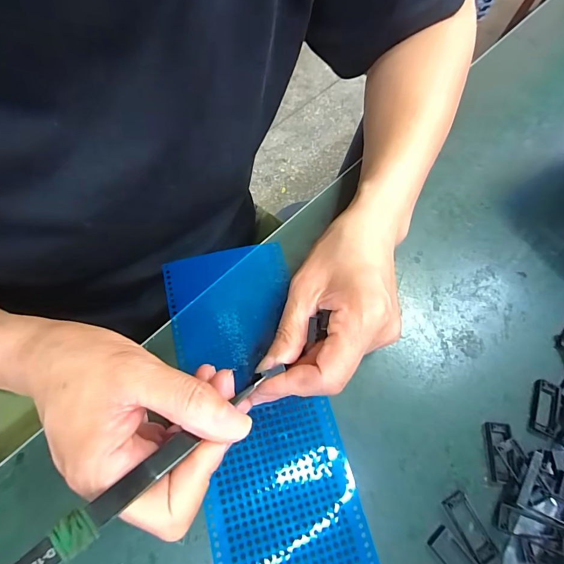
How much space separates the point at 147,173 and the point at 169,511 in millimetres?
182

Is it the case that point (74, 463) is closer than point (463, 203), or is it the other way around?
point (74, 463)

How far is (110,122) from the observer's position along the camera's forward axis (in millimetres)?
192

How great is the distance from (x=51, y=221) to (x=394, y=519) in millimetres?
265

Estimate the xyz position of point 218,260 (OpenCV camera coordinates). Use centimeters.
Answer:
(-4.8, -1.5, 27.1)

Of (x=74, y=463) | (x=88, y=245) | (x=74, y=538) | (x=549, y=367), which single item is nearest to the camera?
(x=74, y=538)

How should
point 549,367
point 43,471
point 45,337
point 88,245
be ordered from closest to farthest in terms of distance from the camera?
point 45,337 → point 43,471 → point 88,245 → point 549,367

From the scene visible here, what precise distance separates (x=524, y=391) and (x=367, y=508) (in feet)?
0.46

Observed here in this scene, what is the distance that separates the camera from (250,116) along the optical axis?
26.5 cm

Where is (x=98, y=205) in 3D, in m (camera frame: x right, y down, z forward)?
(-0.110, -0.046, 0.216)

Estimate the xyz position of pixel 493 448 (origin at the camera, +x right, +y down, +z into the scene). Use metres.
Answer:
(0.137, 0.108, 0.235)

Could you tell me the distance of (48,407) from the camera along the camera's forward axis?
157 millimetres

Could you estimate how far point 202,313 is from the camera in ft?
0.83

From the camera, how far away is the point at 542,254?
0.31 m

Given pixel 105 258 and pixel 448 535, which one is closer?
pixel 448 535

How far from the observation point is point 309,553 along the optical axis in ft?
0.66

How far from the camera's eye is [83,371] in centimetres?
16.2

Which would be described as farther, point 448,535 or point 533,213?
point 533,213

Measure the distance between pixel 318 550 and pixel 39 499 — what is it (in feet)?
0.52

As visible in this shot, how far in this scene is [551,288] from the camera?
0.30 metres

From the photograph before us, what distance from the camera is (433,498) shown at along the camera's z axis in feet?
0.72

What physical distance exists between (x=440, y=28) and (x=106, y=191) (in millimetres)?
284

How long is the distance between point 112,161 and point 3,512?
20.0cm
